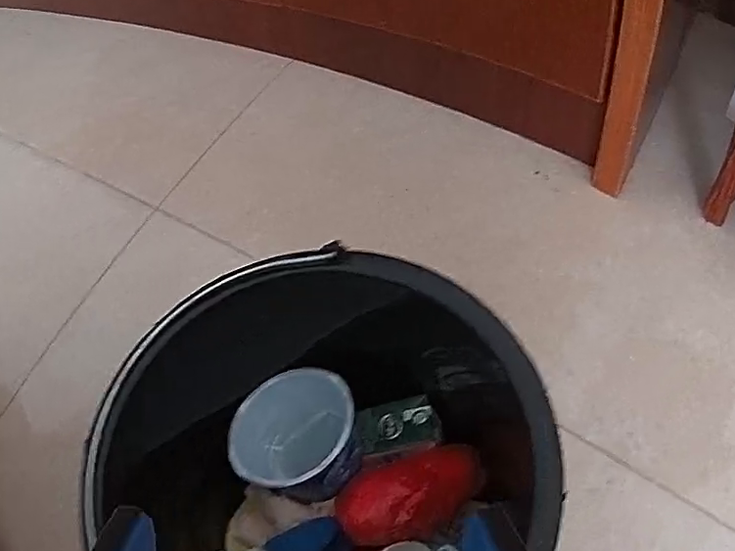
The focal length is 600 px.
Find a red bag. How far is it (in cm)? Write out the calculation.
Position in the image: (410, 498)
Edge pixels: (397, 461), (424, 537)
Size in the image = √((424 - 397)² + (537 - 461)²) = 81 px
Physical size ≈ 5.1 cm
Depth = focal length · physical size / size in the image = 600 · 5.1 / 81 = 37.8 cm
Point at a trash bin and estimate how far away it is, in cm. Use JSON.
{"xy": [389, 326], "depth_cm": 35.6}
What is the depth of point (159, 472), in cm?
36.1
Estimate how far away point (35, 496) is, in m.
0.585
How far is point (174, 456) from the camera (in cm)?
37.6
